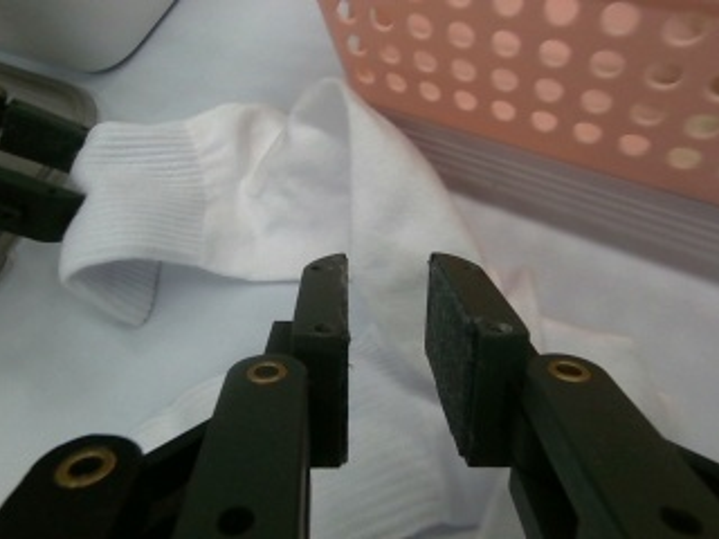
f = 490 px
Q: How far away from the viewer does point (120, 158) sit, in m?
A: about 0.195 meters
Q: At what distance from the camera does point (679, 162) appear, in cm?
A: about 15.9 centimeters
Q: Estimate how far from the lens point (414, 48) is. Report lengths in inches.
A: about 6.8 inches
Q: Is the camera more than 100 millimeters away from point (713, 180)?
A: yes
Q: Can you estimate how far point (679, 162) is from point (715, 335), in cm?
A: about 5.6 centimeters
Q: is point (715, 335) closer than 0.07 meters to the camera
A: no
